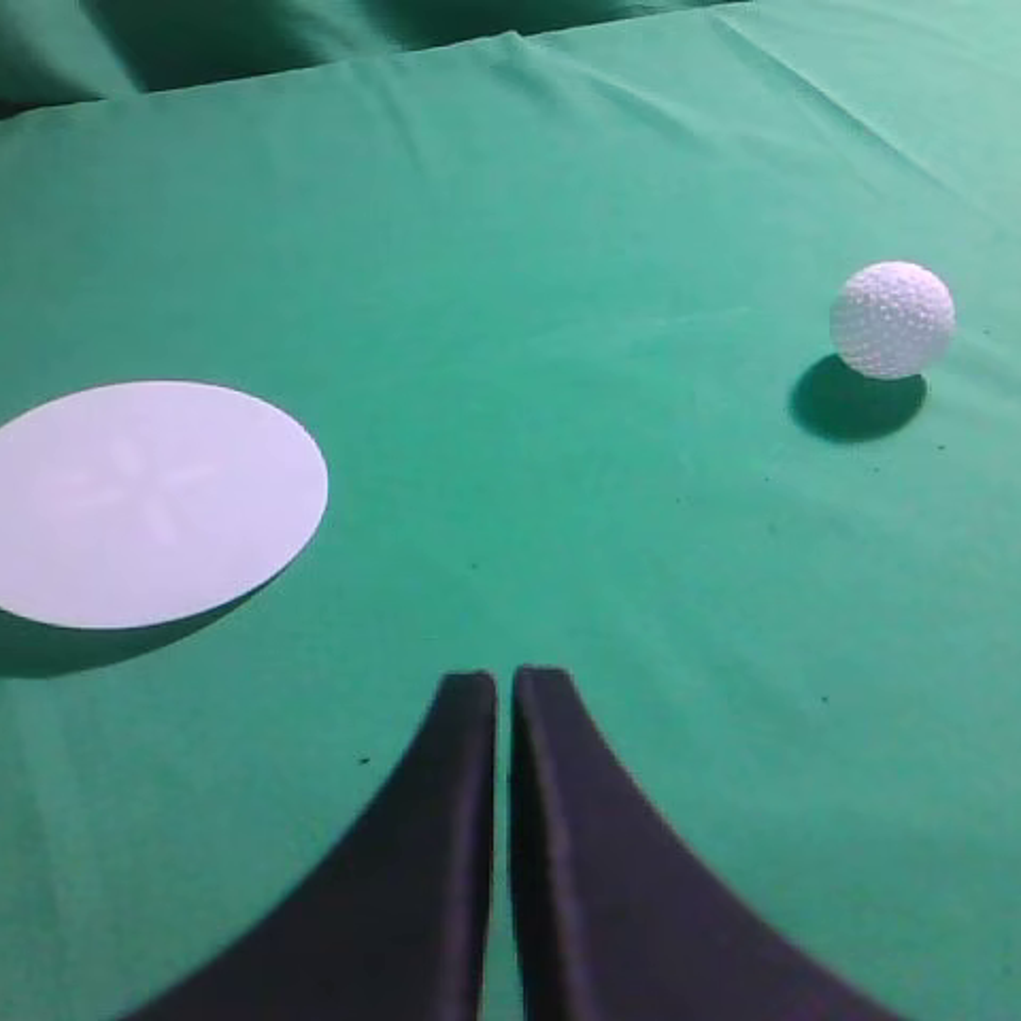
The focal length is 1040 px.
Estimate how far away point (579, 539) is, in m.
0.321
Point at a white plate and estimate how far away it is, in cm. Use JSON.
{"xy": [132, 500], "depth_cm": 33.8}
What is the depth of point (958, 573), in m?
0.300
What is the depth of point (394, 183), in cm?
52.5
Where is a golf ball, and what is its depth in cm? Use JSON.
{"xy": [894, 317], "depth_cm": 34.7}
